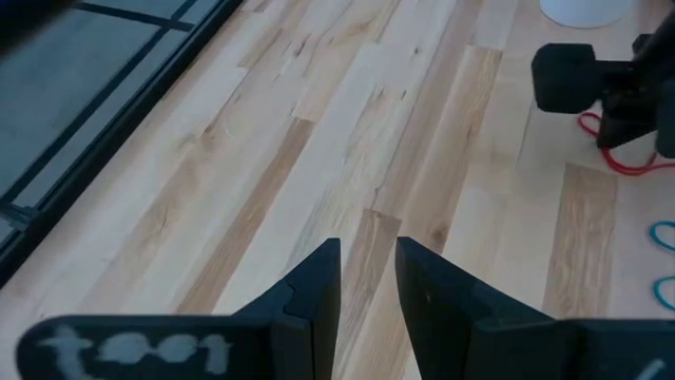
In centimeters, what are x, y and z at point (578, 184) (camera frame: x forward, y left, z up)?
(32.6, -22.9, 0.9)

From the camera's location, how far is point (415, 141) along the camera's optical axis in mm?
373

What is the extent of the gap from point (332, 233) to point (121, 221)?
0.234 m

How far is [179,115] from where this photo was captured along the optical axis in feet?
1.433

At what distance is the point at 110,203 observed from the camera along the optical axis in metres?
0.384

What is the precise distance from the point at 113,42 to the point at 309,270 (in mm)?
2493

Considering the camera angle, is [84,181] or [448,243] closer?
[448,243]

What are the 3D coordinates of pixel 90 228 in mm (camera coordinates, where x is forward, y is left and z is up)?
(371, 273, -38)

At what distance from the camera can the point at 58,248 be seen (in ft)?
1.190

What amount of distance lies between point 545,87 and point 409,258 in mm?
264

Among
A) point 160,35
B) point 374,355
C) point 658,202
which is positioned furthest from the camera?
point 160,35

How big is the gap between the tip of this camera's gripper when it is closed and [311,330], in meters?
0.058

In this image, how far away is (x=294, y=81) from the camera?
441mm

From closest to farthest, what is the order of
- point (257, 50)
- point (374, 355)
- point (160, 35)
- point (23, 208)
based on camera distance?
point (374, 355), point (23, 208), point (257, 50), point (160, 35)

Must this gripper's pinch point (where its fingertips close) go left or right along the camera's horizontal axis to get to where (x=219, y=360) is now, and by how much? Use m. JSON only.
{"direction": "left", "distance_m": 0.023}

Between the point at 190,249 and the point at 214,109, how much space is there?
0.188 meters

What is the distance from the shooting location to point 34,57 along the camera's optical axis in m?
2.012

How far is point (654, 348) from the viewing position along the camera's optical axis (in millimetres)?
37

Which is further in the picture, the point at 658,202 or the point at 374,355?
the point at 658,202

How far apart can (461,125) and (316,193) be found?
17.6cm

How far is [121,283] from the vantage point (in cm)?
33.5

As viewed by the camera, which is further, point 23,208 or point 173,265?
point 23,208

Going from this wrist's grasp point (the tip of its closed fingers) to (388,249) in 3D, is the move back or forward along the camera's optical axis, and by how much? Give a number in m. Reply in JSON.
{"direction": "forward", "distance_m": 0.209}

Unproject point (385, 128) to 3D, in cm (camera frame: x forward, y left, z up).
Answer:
(38.7, -5.2, 7.4)

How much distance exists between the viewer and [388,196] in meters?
0.345

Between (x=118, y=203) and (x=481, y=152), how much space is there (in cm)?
40.2

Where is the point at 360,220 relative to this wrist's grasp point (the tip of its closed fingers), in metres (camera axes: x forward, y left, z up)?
(0.227, -0.010, -0.007)
